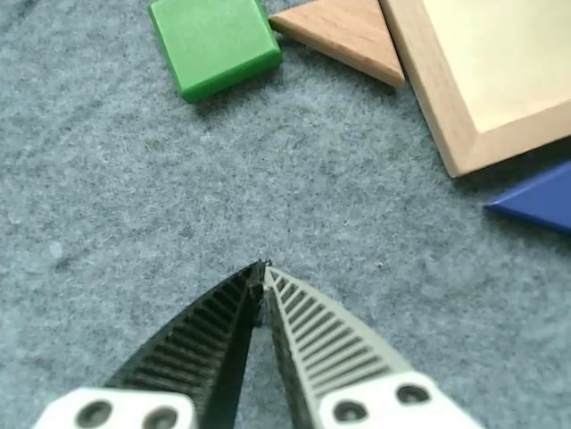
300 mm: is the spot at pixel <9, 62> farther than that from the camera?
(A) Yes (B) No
B

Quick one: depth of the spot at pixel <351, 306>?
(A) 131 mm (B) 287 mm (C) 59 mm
A

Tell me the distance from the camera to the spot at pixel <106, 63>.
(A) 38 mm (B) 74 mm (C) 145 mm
C

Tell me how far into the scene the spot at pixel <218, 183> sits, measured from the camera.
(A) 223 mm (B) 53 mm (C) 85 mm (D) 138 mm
D

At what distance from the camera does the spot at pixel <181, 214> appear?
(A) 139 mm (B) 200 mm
A

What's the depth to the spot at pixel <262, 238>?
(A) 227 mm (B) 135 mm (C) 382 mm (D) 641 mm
B

